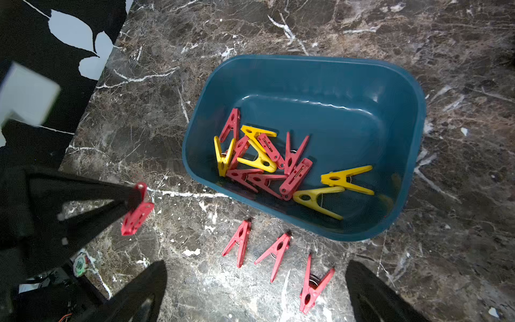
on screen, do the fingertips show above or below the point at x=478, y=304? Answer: above
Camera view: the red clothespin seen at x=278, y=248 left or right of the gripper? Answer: right
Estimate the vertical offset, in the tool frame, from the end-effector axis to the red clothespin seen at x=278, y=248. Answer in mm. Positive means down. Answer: 98
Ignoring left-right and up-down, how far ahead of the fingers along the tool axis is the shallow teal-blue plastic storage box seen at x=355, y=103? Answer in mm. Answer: 174
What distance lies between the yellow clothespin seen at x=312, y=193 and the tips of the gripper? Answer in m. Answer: 0.140
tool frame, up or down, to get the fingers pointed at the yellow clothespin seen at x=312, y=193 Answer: down
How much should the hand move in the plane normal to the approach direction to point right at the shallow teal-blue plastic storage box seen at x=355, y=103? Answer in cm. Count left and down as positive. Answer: -12.4, -5.1
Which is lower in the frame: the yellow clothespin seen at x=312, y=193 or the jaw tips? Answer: the jaw tips
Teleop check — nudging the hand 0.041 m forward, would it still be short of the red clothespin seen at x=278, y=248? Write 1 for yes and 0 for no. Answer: 1
